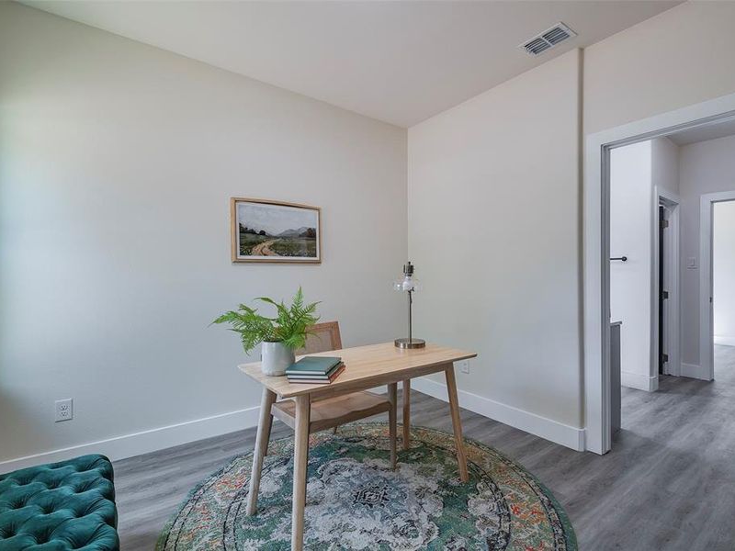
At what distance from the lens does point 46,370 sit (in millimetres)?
2267

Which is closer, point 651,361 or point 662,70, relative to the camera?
point 662,70

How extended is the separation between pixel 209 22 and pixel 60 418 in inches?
102

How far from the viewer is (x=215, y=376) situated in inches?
111

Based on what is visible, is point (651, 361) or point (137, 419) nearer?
point (137, 419)

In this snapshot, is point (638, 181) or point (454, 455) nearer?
point (454, 455)

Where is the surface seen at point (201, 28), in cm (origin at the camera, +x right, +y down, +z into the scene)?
(-104, -156, 235)

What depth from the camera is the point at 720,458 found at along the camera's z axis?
2311mm

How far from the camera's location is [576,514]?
1798mm

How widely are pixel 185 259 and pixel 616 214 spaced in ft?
14.4

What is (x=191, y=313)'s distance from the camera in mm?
2715

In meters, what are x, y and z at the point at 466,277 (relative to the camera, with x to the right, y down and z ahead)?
(0.92, 0.02, 3.34)

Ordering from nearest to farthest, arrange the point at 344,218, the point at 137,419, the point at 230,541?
1. the point at 230,541
2. the point at 137,419
3. the point at 344,218

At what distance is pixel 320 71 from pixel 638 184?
3465mm

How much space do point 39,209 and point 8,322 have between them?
0.68m

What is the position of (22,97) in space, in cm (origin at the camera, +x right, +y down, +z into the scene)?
(-200, -104, 221)

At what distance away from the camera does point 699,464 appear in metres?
2.25

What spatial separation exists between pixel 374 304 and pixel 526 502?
2160mm

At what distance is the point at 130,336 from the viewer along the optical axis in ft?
8.22

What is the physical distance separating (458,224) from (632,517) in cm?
240

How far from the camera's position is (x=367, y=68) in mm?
2761

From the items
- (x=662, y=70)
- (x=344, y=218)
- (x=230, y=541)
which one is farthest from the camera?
(x=344, y=218)

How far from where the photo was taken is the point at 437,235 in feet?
12.0
